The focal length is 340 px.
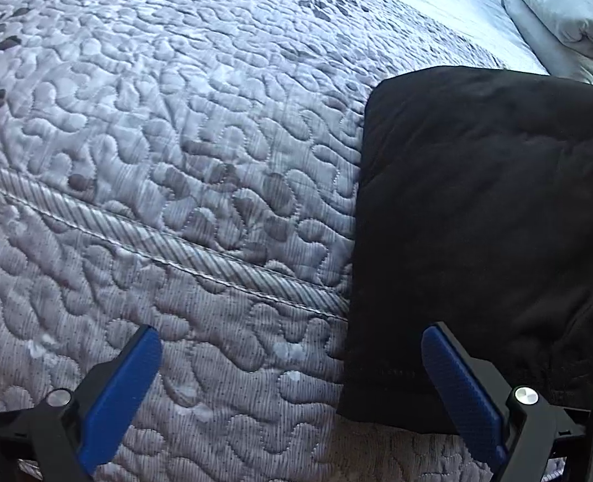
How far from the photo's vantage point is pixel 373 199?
0.764 feet

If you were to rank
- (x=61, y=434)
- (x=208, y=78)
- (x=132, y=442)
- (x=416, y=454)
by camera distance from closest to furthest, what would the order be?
(x=61, y=434) → (x=132, y=442) → (x=416, y=454) → (x=208, y=78)

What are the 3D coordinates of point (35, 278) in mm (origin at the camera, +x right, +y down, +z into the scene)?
(-151, 23, 153)

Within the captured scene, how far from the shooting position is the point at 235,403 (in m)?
0.172

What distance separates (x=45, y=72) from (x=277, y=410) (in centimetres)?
30.4

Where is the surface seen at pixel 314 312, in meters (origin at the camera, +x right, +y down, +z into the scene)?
(0.011, 0.045, 0.212)

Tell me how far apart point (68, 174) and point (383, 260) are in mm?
209

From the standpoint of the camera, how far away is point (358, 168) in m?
0.269

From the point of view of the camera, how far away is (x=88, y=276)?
16.7 cm

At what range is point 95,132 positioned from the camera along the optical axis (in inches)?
7.65

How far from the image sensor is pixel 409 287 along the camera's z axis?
0.604ft

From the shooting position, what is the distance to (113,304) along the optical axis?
16.8 cm

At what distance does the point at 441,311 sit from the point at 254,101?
20.7 cm

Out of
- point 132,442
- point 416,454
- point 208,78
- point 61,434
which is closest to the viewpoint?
point 61,434

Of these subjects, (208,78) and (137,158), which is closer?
(137,158)

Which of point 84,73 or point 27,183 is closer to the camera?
point 27,183

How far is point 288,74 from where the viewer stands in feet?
0.946

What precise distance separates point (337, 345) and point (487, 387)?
0.446 feet

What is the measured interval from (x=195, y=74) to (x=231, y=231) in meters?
0.143

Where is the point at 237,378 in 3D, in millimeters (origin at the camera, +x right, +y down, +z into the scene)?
(-33, 78, 179)

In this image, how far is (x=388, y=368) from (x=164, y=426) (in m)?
0.127

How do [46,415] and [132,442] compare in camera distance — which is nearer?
[46,415]

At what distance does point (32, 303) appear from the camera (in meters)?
0.148
